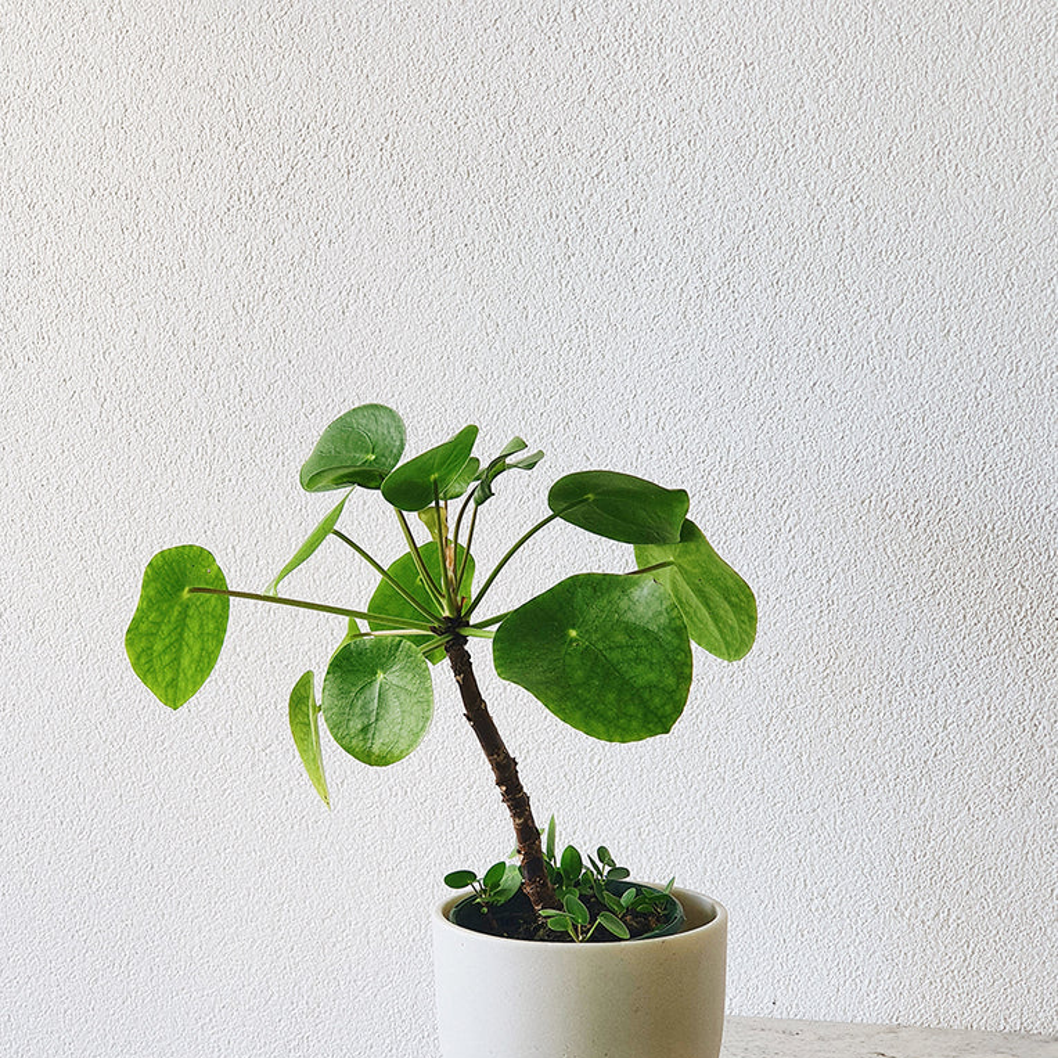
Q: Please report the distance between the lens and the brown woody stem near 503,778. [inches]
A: Somewhere near 37.9 inches.
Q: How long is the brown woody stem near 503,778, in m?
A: Around 0.141 meters, longest side.
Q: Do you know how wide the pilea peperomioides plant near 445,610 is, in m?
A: My estimate is 0.287 meters.
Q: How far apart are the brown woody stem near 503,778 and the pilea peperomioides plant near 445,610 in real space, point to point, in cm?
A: Roughly 8.6 centimeters in a straight line.
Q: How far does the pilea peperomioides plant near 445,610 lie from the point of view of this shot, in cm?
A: That's 95.9 centimeters.
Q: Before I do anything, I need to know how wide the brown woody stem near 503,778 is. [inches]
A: That'd be about 0.4 inches.
